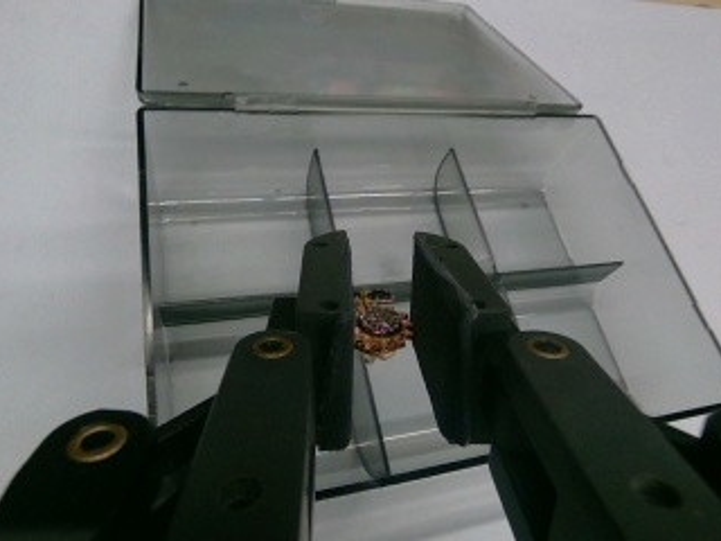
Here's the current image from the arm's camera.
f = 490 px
Prompt: How far does the camera sit from the open box at [208, 226] in millimetres? No need to be exact. Tell me briefly.
Response: Depth: 191 millimeters.

Prompt: How far does the camera sit from the spot at [501, 228] in millimetres? No need to be exact. Tell me briefly.
Response: Depth: 227 millimeters.

Prompt: How far does the camera sit from the spot at [190, 370] in millimetres? No need to be exact. Tell me briefly.
Response: Depth: 165 millimeters.

